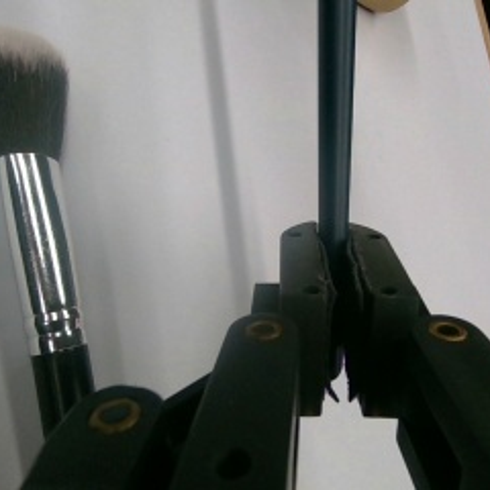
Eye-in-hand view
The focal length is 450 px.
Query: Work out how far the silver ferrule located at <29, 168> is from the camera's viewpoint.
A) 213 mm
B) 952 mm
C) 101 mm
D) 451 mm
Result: C
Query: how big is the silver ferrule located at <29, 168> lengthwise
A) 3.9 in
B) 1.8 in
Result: B
